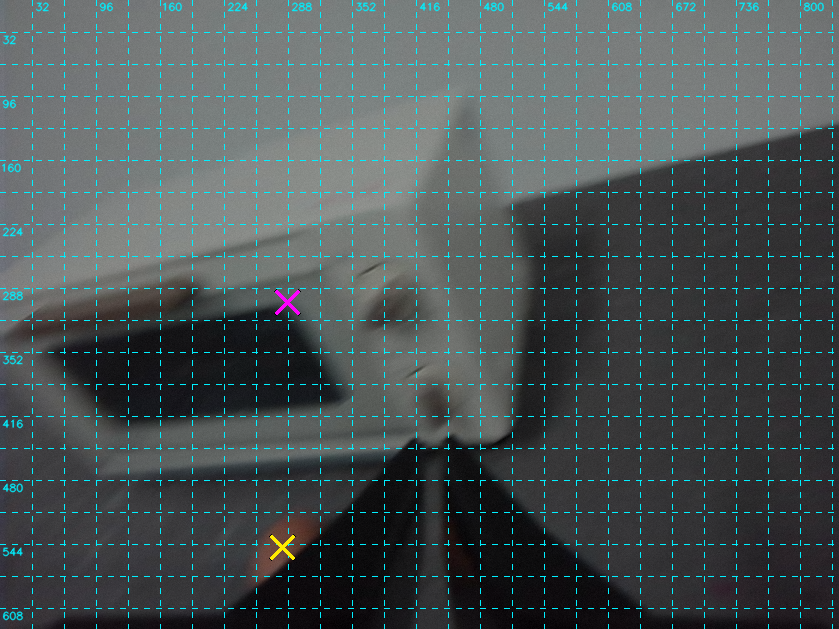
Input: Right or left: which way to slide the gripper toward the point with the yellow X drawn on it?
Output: My answer: left.
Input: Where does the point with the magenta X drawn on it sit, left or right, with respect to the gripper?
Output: Left, I think.
